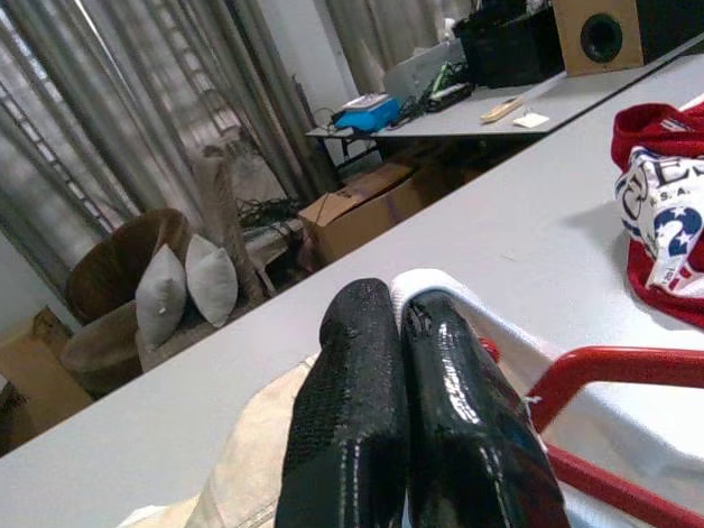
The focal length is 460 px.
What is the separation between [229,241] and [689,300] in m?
1.31

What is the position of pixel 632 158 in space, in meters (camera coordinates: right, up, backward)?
(0.294, 0.110, -0.468)

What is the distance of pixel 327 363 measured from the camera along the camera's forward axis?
72 millimetres

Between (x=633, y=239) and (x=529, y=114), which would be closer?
(x=633, y=239)

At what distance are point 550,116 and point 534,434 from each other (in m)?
1.11

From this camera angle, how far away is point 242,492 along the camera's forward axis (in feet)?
0.97

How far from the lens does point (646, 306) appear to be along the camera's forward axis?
427 mm

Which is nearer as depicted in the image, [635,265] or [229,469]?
[229,469]

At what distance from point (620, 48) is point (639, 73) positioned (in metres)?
0.11

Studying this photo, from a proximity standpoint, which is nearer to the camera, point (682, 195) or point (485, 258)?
point (682, 195)

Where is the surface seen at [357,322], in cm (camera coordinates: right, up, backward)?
(0.1, -1.0, -7.9)

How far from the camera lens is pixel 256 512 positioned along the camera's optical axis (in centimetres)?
27.9

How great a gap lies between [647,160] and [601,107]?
563 mm

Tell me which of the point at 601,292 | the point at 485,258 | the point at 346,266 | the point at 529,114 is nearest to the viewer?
the point at 601,292

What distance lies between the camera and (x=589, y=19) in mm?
1119

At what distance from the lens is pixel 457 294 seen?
9.3 cm

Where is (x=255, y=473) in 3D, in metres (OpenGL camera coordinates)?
(-0.066, -0.143, -0.307)

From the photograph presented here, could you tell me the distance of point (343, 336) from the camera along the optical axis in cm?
7.6

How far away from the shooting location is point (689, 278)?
1.320ft

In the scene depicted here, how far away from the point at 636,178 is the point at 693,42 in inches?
36.20

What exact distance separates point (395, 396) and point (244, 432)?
32.5cm

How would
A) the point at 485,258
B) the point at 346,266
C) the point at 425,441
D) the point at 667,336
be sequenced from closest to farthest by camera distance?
the point at 425,441 < the point at 667,336 < the point at 485,258 < the point at 346,266

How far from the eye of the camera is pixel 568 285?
499 millimetres
